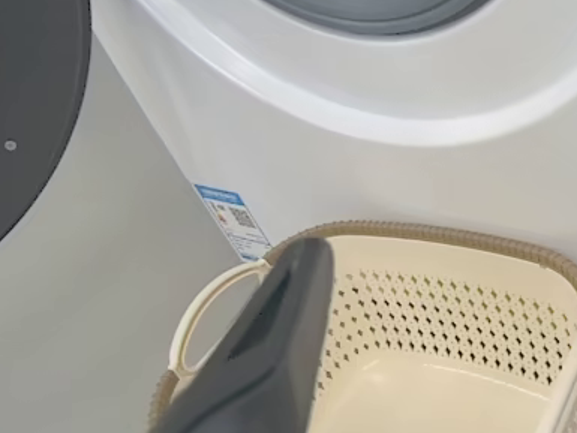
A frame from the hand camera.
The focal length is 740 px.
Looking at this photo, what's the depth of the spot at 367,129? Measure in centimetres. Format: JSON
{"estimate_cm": 50.5}
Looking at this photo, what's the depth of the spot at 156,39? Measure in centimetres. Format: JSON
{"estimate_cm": 57.7}
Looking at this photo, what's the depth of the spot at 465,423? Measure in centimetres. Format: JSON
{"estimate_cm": 56.1}
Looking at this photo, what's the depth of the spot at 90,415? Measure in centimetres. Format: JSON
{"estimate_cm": 73.4}
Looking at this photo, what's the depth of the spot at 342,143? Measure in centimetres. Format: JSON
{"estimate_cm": 52.6}
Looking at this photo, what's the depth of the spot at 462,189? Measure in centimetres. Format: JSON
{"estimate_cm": 48.1}
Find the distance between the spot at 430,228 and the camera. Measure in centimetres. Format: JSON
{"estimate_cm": 52.9}
